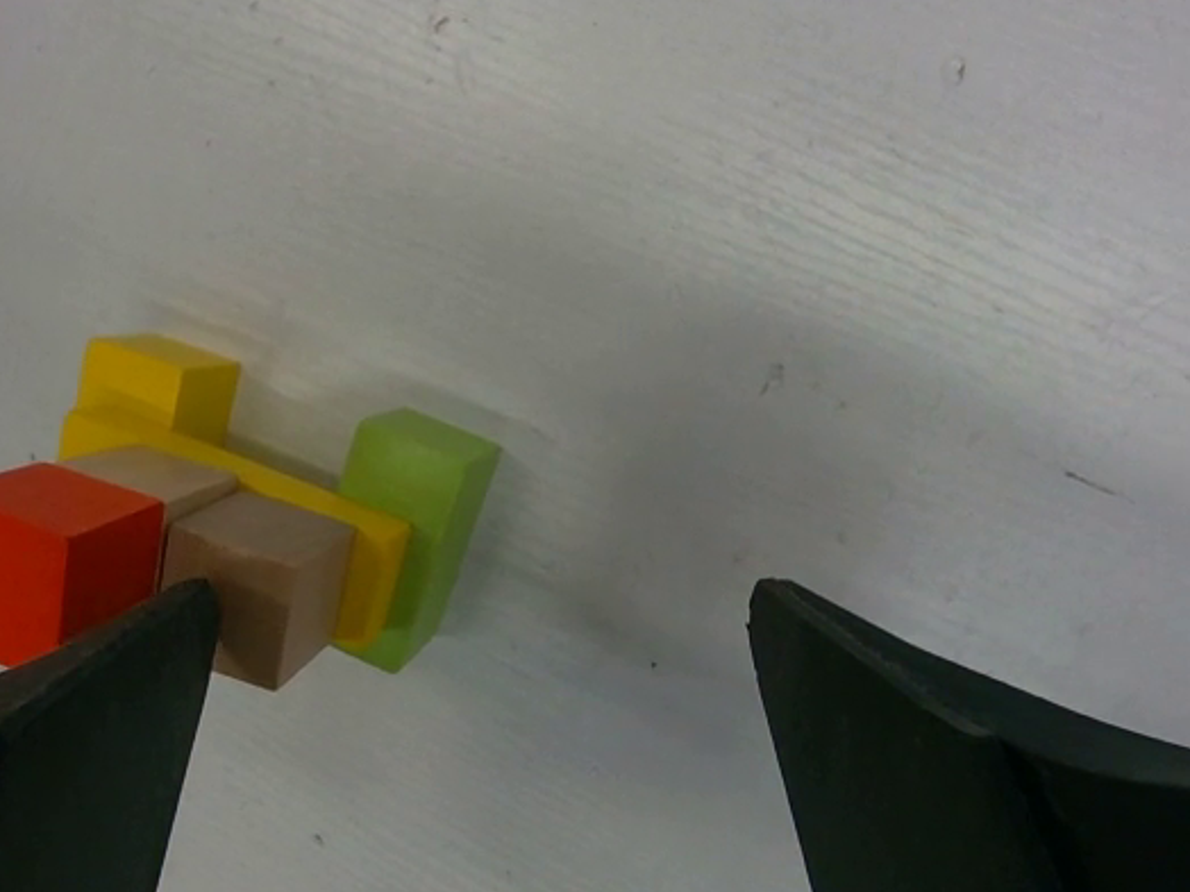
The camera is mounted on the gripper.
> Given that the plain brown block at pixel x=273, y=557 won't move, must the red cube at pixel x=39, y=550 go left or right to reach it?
right
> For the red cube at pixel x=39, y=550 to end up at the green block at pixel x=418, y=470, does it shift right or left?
right
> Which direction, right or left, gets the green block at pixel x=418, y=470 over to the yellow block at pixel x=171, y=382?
left
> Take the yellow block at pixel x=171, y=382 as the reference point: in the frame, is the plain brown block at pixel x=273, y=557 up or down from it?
down
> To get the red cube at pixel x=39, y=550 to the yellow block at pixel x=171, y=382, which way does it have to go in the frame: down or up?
up
